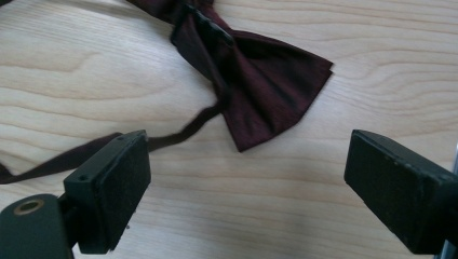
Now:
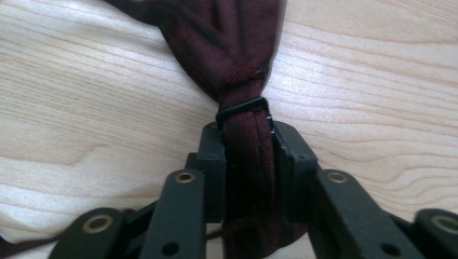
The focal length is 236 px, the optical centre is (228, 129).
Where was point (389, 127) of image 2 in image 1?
[356, 25]
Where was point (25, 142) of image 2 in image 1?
[35, 53]
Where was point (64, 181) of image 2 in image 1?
[64, 86]
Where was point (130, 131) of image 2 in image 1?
[118, 39]
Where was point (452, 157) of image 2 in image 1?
[426, 51]
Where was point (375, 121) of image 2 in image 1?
[340, 20]
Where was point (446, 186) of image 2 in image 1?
[424, 81]
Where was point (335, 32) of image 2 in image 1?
out of view
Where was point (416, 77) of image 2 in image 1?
out of view
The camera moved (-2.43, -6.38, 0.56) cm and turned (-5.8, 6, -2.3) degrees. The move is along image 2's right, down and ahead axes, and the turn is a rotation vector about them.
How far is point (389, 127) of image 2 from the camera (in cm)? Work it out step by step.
Same point in image 1: (356, 25)
Lens distortion: small
Corrected for the turn = (356, 25) rotated by (5.8, -6, 2.3) degrees = (335, 6)
Parallax in y = 6 - 127 = -121 px
Pixels from centre = 6 - 129 = -123 px
Depth = (focal length × move down - pixels from centre × move ahead) / parallax = (236 × (-6.38) - (-123) × 0.56) / (-121) = (-1505.68 - (-68.88)) / (-121) = -1436.8 / (-121) = 11.9 cm
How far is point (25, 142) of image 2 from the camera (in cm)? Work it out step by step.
Same point in image 1: (35, 53)
Lens distortion: small
Corrected for the turn = (35, 53) rotated by (5.8, -6, 2.3) degrees = (-16, 7)
Parallax in y = 7 - 142 = -135 px
Pixels from centre = 7 - 129 = -122 px
Depth = (focal length × move down - pixels from centre × move ahead) / parallax = (236 × (-6.38) - (-122) × 0.56) / (-135) = (-1505.68 - (-68.32)) / (-135) = -1437.36 / (-135) = 10.6 cm
